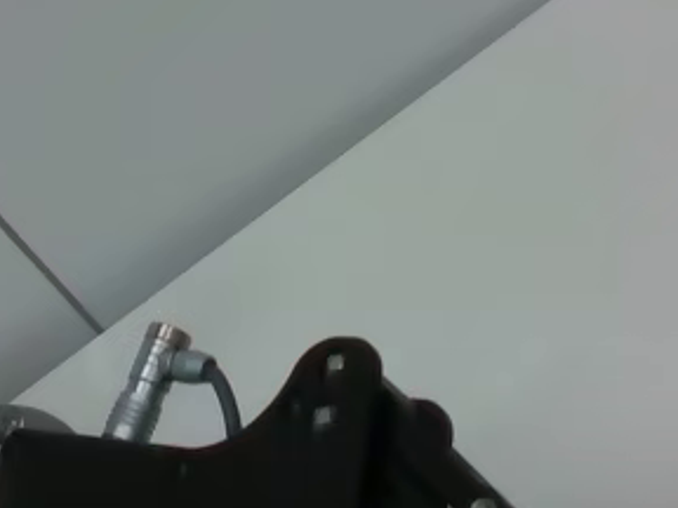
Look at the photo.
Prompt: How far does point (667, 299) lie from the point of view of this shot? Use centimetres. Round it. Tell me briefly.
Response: Depth: 53 cm.

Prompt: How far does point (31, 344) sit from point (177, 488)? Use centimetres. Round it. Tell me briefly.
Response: Around 49 cm.

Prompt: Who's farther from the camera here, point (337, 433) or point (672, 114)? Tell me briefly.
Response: The more distant is point (672, 114).

